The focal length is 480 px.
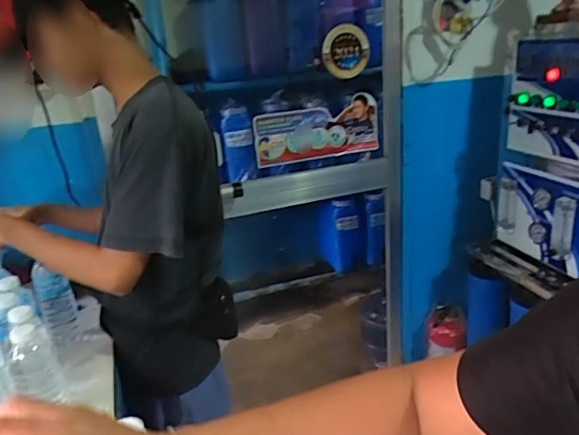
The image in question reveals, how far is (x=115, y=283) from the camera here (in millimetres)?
804

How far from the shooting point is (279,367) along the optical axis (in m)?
2.152

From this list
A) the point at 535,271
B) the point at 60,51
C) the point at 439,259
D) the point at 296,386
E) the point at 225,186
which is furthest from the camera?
the point at 296,386

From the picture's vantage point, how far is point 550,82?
1.301 m

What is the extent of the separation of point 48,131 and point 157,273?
543 millimetres

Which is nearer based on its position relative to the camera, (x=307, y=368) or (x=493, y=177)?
(x=493, y=177)

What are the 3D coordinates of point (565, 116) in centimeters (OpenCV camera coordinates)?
(74.7, -27.5, 129.6)

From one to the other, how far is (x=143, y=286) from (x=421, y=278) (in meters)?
1.243

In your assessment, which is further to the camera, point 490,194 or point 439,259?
point 439,259

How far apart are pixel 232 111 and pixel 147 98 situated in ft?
4.674

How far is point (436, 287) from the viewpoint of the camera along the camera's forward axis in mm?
1860

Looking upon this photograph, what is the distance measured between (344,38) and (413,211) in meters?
0.647

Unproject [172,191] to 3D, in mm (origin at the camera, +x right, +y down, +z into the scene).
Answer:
(-205, -47, 855)

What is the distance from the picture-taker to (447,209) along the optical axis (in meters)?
1.744

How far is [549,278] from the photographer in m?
1.427

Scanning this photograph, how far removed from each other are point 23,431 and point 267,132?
3.695ft

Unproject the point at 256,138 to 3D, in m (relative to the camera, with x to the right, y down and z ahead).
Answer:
(-0.092, -0.221, 1.350)

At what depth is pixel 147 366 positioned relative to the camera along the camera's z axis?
39.88 inches

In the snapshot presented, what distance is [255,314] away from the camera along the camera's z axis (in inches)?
101.69

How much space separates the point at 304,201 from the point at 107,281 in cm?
79.1

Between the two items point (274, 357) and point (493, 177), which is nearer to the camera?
point (493, 177)

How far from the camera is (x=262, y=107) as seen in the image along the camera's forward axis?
2304 mm

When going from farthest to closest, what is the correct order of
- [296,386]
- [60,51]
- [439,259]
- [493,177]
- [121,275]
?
[296,386], [439,259], [493,177], [60,51], [121,275]
